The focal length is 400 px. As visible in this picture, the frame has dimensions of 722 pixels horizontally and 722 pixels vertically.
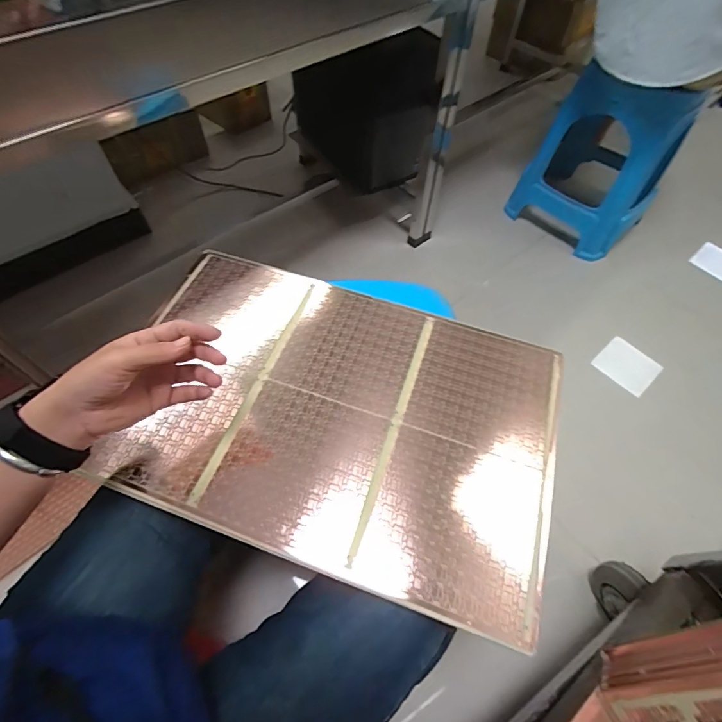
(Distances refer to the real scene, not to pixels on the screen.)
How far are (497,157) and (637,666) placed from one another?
160.0cm

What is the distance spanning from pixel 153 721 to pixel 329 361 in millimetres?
362

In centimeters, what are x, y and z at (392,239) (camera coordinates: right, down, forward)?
(10.2, -39.2, 128.6)

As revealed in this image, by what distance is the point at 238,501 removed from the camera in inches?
16.25

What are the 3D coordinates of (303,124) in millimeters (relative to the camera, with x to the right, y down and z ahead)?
(-188, -776, 1305)

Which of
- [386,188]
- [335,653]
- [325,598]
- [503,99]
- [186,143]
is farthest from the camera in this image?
[503,99]

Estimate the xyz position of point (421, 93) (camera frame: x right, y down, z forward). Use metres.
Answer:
(0.155, -0.687, 1.021)

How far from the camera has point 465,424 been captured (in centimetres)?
46.5

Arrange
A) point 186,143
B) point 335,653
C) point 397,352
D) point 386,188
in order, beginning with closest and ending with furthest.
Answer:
1. point 335,653
2. point 397,352
3. point 386,188
4. point 186,143

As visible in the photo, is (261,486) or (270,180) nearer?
(261,486)

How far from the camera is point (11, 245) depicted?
1000 mm

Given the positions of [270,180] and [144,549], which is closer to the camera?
[144,549]

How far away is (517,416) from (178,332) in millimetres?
375

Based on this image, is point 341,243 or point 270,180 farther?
point 270,180

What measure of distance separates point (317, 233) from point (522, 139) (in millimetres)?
1024

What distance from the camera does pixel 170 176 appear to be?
4.587 feet

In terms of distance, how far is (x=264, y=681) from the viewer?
37.4cm

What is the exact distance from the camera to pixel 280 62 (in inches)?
23.73

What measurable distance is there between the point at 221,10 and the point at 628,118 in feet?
3.369

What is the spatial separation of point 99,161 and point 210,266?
675 millimetres

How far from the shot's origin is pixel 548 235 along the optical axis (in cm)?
131.0

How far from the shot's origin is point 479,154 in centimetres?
153.2

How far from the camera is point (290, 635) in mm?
397
